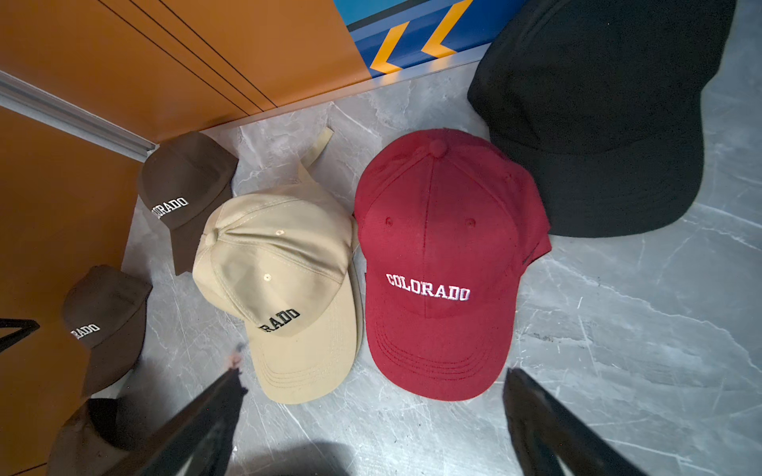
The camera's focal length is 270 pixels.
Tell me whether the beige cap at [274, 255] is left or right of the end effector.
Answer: left
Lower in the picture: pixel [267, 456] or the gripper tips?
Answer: pixel [267, 456]
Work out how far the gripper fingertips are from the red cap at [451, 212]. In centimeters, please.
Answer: 15.2 cm
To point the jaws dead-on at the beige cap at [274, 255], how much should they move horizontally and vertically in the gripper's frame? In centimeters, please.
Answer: left by 11.0 cm / down by 6.3 cm
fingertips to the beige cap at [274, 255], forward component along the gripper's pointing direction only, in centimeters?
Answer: 18.8 cm
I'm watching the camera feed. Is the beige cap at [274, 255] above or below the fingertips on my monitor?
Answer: above
